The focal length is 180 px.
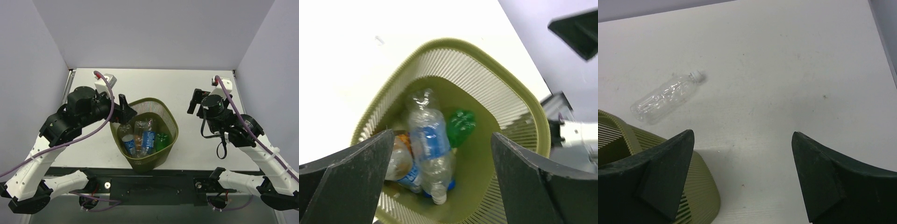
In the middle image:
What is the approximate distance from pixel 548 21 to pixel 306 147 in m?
0.855

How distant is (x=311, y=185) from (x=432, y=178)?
1.050 feet

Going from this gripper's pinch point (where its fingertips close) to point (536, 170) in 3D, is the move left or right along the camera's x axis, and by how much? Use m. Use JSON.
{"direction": "right", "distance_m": 0.041}

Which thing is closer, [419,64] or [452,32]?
[419,64]

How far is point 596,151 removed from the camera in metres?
0.745

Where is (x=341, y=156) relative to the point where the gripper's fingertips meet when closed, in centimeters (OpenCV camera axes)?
(-4.8, 0.4, -5.9)

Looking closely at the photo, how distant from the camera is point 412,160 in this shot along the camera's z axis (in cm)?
33.8

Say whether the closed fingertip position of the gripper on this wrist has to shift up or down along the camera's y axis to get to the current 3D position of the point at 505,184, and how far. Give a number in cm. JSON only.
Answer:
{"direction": "down", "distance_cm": 2.7}

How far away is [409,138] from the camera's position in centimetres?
38.8

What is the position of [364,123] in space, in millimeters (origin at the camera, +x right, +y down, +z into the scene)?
(-90, 10, 198)

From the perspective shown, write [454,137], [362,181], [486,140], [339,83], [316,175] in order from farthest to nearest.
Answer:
[339,83] → [454,137] → [486,140] → [362,181] → [316,175]

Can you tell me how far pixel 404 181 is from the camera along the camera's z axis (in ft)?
1.099

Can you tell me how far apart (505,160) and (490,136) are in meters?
0.283

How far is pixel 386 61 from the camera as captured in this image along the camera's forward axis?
1.695ft

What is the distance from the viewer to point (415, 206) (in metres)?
0.321

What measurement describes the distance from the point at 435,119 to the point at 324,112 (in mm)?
275

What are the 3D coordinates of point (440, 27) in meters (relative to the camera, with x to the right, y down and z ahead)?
(-0.026, -0.290, 0.611)

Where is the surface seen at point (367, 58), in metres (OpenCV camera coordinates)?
(-0.217, -0.151, 0.497)

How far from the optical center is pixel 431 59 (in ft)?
0.906

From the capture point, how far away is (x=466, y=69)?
0.307 m

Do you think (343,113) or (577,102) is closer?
(343,113)

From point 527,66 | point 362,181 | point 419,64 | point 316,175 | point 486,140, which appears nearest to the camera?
point 316,175

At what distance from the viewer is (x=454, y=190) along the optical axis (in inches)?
15.47

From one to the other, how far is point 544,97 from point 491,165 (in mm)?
503

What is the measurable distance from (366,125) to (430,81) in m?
0.168

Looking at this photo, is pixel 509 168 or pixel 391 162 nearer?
pixel 509 168

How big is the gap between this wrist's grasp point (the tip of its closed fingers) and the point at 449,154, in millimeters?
254
